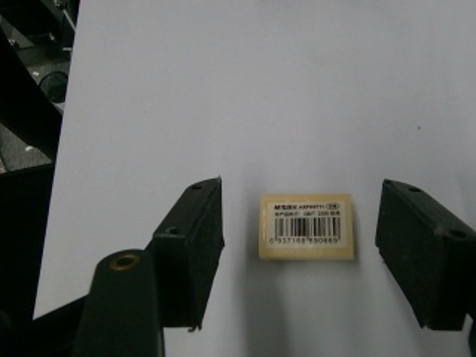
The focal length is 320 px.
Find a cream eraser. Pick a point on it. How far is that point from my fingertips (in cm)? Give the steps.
Where the fingertips would meet: pixel (294, 197), depth ≈ 11.2 cm
Cream eraser: pixel (305, 225), depth ≈ 11.3 cm
Ahead = object depth − fingertip depth = 11.3 − 11.2 = 0.1 cm
Right of the fingertips ≈ 0.4 cm
Down from the fingertips ≈ 1.0 cm
Distance = √(ahead² + right² + down²) = √(0.1² + 0.4² + 1.0²) = 1.1 cm
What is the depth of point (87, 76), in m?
0.161
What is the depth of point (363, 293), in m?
0.115
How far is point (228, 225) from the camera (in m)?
0.129
